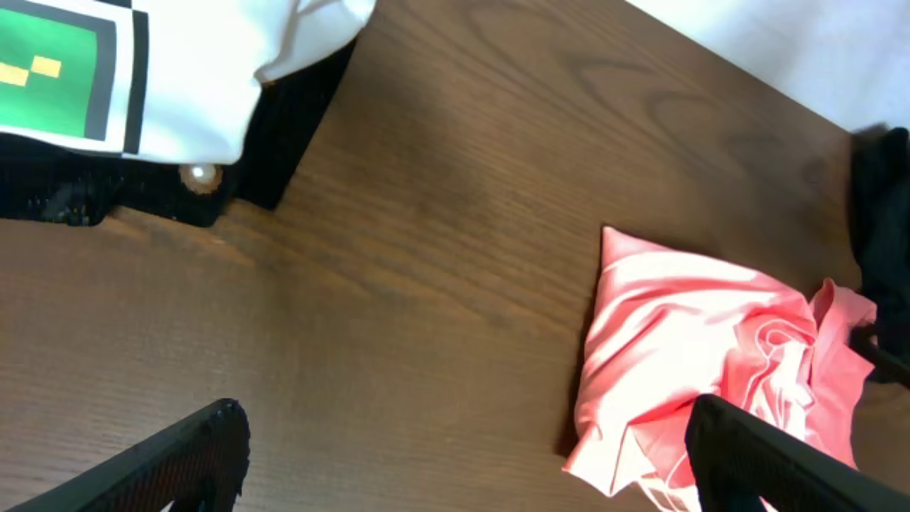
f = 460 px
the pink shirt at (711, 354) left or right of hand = Right.
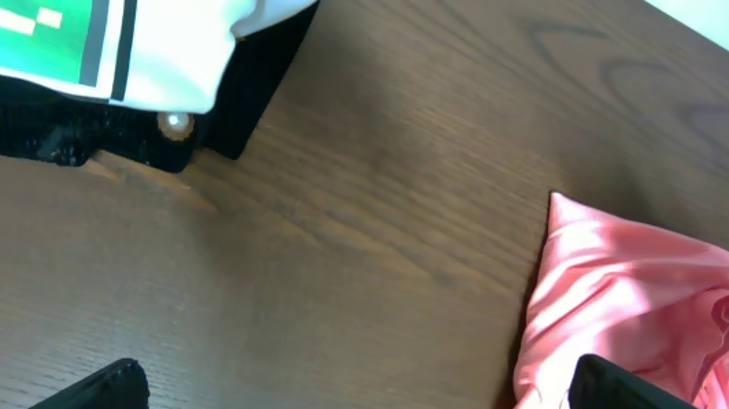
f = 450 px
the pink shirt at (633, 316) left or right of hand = Right.
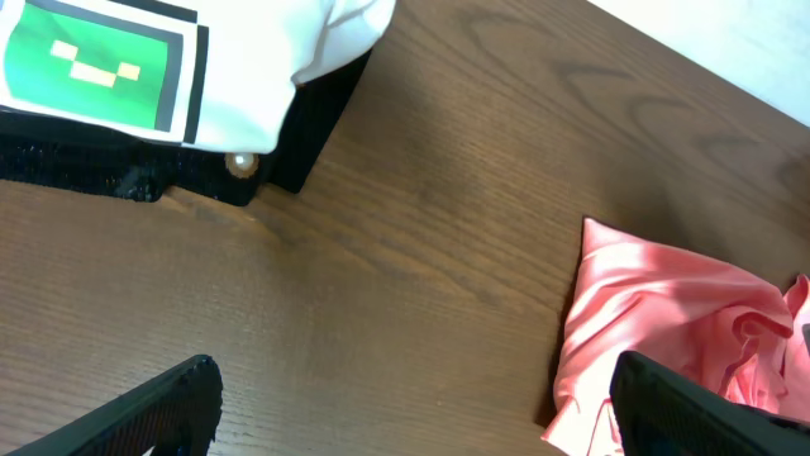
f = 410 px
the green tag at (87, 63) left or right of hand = Left.
